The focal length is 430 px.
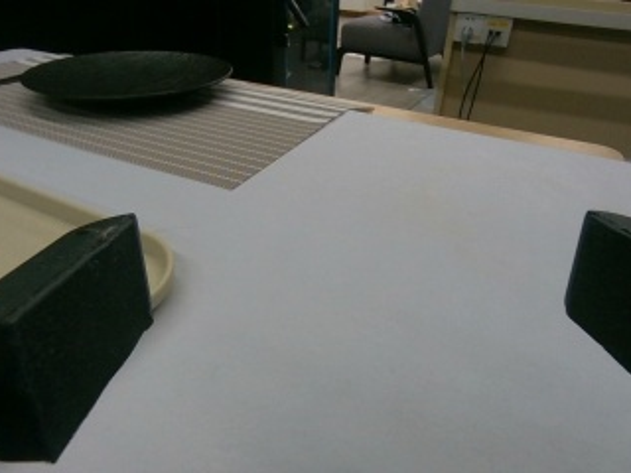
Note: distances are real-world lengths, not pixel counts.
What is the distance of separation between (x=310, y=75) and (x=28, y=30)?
65.53 inches

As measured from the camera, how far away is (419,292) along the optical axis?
207 mm

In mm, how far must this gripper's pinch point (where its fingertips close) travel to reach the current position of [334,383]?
70

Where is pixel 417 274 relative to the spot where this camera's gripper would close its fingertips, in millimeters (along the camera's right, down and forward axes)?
(40, 11, 106)

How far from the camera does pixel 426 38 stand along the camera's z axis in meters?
2.427

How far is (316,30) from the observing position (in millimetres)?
2220

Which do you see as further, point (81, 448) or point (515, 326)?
point (515, 326)

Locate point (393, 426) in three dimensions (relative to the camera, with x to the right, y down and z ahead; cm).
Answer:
(2.7, 6.7, 14.8)

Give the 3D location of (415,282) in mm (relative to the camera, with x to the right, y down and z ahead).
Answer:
(50, 23, 213)

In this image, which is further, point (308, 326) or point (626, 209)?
point (626, 209)

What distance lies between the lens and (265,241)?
239mm

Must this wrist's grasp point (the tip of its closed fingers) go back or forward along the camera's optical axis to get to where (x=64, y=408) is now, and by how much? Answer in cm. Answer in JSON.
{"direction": "back", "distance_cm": 4.8}

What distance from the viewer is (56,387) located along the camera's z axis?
62 mm

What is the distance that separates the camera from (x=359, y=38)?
8.338 ft

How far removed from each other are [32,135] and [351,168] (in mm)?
270

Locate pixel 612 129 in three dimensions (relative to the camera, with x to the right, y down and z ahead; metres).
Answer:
(0.934, -0.338, 1.314)

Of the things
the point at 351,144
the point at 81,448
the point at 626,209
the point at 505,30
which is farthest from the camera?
the point at 505,30

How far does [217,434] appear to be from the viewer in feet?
0.475

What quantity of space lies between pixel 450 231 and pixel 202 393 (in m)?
0.165

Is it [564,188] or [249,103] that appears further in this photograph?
[249,103]

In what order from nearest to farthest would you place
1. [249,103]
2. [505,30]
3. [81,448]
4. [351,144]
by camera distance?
[81,448], [351,144], [249,103], [505,30]

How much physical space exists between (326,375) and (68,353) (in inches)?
4.56

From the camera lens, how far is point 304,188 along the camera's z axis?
290 millimetres

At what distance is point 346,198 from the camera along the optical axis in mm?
281

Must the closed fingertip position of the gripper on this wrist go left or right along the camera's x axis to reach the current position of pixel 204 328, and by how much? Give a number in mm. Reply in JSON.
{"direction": "left", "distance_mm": 59}

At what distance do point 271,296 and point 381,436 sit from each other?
0.269ft

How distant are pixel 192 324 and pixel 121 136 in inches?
9.37
